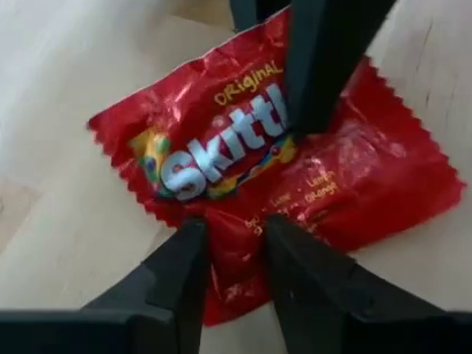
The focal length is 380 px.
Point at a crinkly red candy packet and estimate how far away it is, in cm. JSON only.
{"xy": [212, 162], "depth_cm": 10.2}
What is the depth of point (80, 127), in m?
0.135
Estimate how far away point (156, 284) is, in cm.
6.6
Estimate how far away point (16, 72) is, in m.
0.153
